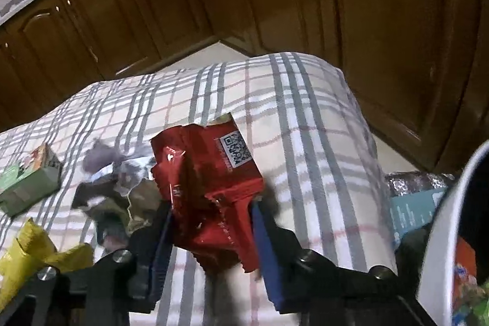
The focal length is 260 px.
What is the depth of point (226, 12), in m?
1.051
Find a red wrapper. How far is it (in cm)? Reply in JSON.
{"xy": [209, 177], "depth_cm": 12.0}
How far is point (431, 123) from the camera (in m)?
0.427
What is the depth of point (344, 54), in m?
0.595
